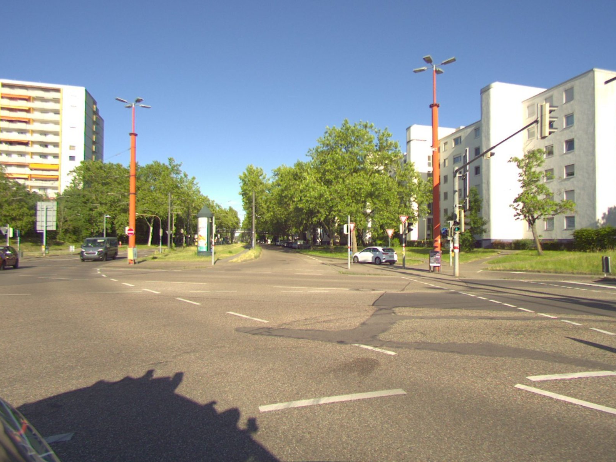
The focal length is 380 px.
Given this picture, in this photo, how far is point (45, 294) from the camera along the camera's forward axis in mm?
13021

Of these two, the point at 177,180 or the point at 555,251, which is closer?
the point at 555,251

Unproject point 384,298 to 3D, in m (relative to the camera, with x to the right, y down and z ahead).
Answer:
(2.32, 1.98, 11.53)

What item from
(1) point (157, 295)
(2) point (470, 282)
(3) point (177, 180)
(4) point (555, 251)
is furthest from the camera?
(3) point (177, 180)

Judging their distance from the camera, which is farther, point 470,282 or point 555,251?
point 555,251

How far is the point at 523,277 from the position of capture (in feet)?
67.7

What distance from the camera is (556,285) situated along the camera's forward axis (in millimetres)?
16472

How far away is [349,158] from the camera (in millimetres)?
47349

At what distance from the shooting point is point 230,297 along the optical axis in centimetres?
1227

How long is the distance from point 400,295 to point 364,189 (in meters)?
32.3

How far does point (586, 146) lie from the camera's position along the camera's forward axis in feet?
129

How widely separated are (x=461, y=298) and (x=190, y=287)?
10.2m

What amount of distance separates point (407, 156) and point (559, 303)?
6126cm

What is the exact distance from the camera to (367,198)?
4378 centimetres

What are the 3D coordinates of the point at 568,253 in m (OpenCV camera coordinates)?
(24.82, 2.07, 35.89)

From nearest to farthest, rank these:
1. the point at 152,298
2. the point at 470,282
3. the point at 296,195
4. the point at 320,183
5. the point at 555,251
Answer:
the point at 152,298, the point at 470,282, the point at 555,251, the point at 296,195, the point at 320,183

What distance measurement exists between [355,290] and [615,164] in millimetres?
40196

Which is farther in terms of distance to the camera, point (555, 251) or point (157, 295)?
point (555, 251)

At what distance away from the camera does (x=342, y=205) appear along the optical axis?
4938 centimetres

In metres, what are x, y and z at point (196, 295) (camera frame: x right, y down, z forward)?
(-3.58, 2.04, 12.54)

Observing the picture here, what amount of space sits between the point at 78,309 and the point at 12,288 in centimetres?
862

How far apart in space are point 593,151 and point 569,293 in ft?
113

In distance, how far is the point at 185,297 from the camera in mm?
11794
